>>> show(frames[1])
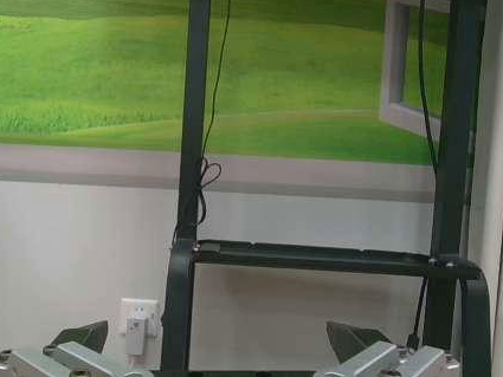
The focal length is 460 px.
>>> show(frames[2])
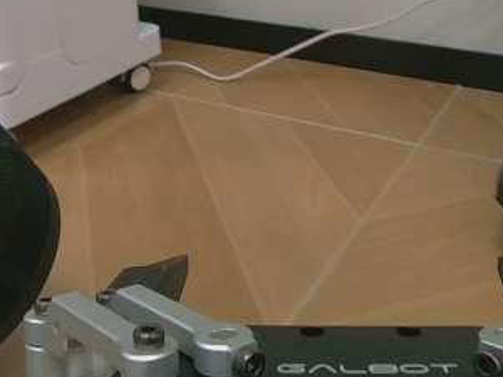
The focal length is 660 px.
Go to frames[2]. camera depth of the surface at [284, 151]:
86 centimeters
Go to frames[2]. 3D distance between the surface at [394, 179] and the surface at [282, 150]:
16 centimeters
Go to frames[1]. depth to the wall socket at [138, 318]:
100 centimeters
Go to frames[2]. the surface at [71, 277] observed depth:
66 centimeters
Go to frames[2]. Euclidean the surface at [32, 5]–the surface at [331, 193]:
42 centimeters
